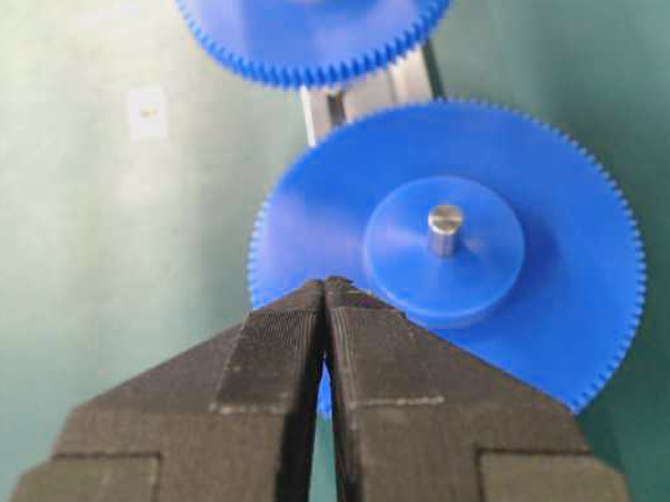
Range to point (369, 234)?
Answer:
That's 30.6cm.
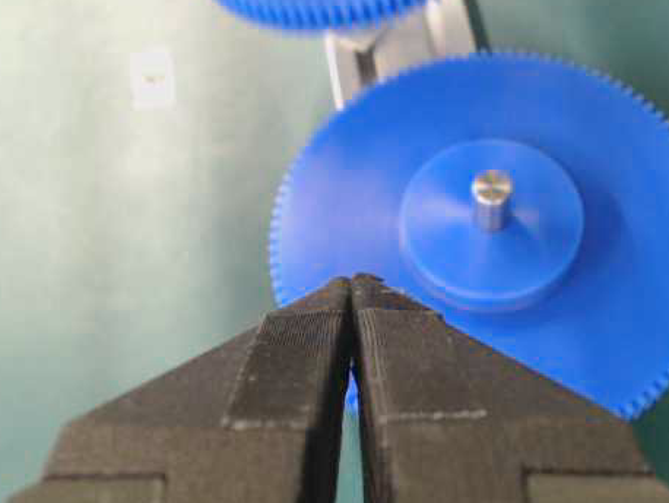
Range to point (232, 234)?
Answer:
That's 37.2cm.
